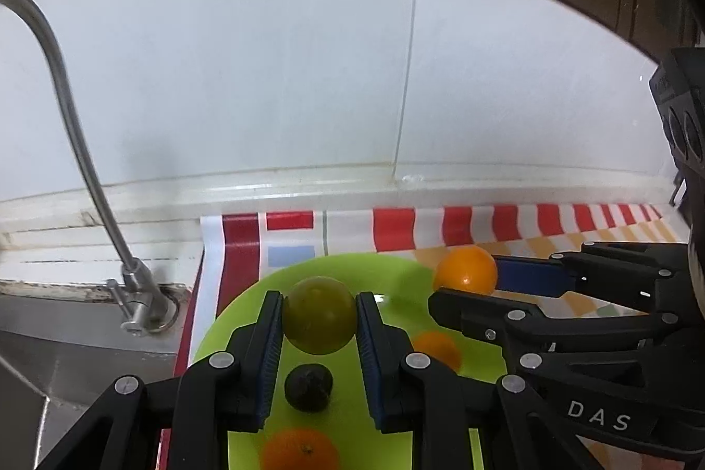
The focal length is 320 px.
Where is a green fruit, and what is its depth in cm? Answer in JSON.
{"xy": [318, 311], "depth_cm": 10.3}
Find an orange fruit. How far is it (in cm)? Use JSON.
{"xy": [297, 461], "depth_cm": 11.8}
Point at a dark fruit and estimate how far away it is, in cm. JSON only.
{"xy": [309, 384], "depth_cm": 16.1}
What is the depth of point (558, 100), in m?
0.252
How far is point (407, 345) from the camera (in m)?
0.086
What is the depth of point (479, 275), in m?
0.135
